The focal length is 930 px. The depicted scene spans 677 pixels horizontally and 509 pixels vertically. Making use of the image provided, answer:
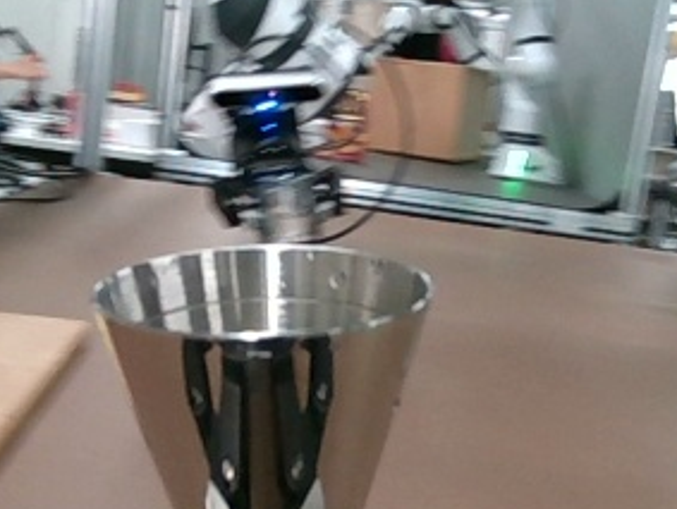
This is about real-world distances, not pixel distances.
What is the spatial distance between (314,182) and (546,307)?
18.36 inches

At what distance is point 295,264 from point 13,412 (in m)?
0.416

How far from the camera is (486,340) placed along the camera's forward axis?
882 mm

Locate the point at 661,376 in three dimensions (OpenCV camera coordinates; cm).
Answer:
(29.2, 11.1, 83.4)

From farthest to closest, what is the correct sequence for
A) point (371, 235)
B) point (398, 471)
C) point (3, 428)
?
point (371, 235) → point (398, 471) → point (3, 428)

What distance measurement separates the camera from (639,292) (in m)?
1.262

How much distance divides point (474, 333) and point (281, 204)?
0.983 feet

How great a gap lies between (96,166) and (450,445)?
1350 millimetres

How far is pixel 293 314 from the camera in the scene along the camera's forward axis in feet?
0.461

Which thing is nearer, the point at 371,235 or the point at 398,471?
the point at 398,471

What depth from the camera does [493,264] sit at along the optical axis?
133.5 cm

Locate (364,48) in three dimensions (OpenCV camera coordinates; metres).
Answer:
(0.022, -0.174, 0.791)

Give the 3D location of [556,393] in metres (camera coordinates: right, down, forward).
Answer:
(0.175, 0.112, 0.742)

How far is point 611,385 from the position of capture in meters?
0.787

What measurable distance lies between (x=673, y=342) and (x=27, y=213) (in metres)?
0.812

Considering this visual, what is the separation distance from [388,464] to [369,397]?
0.457m

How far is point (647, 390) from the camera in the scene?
30.87 inches

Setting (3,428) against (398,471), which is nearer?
(3,428)

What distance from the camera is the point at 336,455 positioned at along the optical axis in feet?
0.368

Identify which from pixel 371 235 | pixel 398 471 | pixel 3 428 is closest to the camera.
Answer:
pixel 3 428

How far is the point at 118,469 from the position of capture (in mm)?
496

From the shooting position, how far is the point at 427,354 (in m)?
0.807
